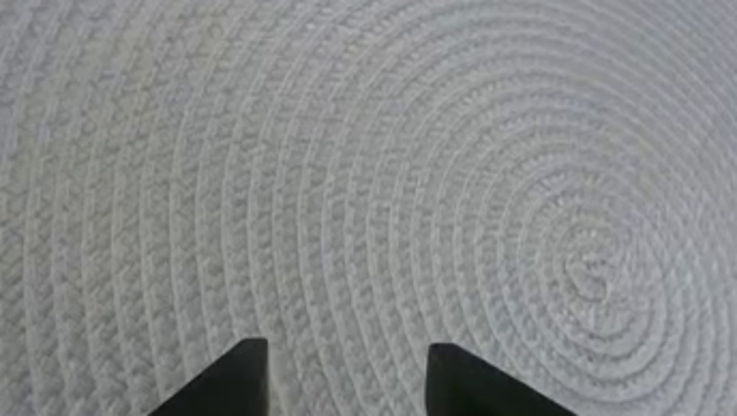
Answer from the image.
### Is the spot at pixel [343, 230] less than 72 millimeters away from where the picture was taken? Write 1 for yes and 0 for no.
0

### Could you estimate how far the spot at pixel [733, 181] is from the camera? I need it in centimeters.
22.3

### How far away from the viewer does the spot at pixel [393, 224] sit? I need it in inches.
6.3

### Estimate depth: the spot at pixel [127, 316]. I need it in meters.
0.125

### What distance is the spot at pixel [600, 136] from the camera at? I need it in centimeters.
20.2

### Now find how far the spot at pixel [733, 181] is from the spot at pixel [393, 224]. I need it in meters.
0.124

